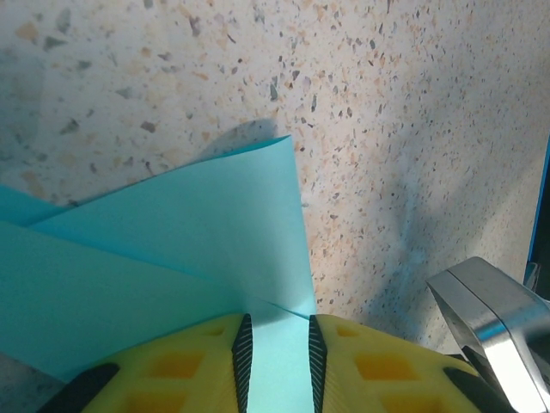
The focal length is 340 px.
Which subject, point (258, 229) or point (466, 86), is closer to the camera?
point (258, 229)

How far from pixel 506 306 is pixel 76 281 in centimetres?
12.7

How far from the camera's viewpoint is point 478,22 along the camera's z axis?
0.170 meters

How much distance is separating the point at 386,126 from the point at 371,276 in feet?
0.206

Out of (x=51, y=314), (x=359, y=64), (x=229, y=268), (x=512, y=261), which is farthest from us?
(x=512, y=261)

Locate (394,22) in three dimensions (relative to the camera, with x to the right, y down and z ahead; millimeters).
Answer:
(43, -65, 118)

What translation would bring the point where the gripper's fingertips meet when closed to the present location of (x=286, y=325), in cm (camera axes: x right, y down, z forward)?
(0.2, 0.5, 1.5)

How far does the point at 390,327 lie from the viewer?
169 millimetres

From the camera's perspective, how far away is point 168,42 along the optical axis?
2.60 inches

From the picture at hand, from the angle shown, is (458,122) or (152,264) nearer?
(152,264)

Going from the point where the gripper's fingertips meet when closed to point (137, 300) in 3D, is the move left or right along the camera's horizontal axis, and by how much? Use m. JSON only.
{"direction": "left", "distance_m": 0.031}

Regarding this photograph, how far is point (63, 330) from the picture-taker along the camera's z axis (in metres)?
0.064

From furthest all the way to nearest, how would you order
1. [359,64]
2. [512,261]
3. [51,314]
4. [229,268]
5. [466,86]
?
1. [512,261]
2. [466,86]
3. [359,64]
4. [229,268]
5. [51,314]

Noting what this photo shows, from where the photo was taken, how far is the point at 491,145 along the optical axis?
0.226 metres

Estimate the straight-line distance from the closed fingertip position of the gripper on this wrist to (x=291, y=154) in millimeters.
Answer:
49

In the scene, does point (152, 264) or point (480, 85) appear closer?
point (152, 264)

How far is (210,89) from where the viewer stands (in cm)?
7.4

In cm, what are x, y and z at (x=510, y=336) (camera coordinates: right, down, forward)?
(7.6, 4.2, 10.7)

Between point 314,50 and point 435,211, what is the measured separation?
12.3 cm

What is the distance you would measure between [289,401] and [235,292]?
0.186 ft

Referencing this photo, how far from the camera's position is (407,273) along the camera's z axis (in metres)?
0.170

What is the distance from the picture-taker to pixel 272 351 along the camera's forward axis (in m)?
0.106

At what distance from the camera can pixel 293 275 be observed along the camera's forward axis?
0.347 feet

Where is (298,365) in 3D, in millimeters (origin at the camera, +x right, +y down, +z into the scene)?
(8, 56, 118)

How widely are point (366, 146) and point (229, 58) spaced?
0.211 feet

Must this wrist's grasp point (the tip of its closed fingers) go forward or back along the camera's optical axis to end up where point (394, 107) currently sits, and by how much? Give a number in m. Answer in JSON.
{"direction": "forward", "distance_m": 0.036}
